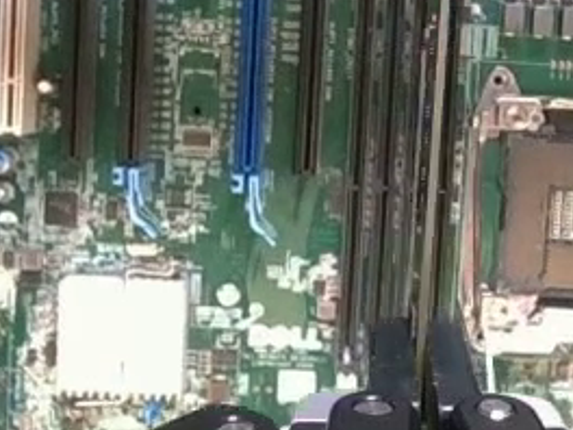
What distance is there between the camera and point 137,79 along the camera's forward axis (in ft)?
0.975

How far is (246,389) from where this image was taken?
1.044 ft

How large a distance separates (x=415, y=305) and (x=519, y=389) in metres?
0.050

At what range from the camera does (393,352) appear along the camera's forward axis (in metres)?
0.138

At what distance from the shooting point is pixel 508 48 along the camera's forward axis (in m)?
0.293

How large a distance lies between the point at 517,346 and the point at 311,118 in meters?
0.108

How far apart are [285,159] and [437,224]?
0.058 metres

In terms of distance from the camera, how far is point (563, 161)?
298 millimetres

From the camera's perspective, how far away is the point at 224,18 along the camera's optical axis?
29.6cm

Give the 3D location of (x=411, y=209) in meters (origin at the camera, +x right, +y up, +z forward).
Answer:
(0.044, 0.002, 0.303)

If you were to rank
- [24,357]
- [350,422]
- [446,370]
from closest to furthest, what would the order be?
[350,422]
[446,370]
[24,357]

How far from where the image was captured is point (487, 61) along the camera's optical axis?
0.967 feet

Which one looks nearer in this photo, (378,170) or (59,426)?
(378,170)

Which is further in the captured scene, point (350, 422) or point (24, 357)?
point (24, 357)

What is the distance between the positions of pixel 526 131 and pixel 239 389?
13.8 centimetres

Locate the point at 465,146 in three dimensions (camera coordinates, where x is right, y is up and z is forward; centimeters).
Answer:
(6.4, 2.4, 29.9)

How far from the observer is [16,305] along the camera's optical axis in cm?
31.7

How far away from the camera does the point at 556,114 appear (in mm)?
295

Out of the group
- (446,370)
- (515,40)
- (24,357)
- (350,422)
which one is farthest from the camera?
(24,357)

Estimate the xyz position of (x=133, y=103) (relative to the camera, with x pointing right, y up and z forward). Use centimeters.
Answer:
(-5.3, 3.9, 29.8)

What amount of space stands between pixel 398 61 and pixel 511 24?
0.041 m

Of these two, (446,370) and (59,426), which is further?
(59,426)

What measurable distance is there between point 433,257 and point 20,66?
15.6cm
